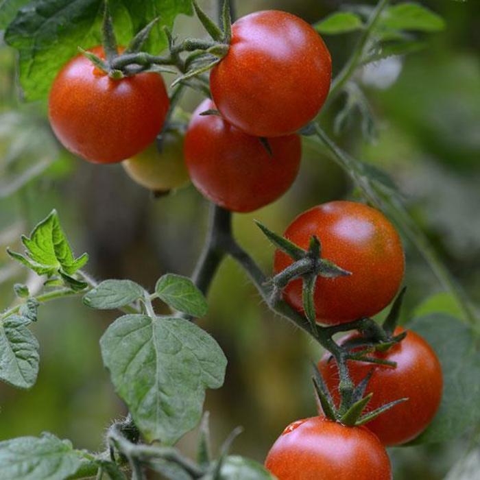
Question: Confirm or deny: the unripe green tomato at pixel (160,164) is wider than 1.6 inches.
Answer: Nope

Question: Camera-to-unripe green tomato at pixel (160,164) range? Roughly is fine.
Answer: Approx. 15 inches

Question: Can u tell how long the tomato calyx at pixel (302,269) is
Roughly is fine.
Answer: Approx. 1 inch

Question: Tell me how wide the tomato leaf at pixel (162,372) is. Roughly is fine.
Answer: Approx. 1 inch

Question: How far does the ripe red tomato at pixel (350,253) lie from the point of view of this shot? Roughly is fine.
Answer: Approx. 12 inches

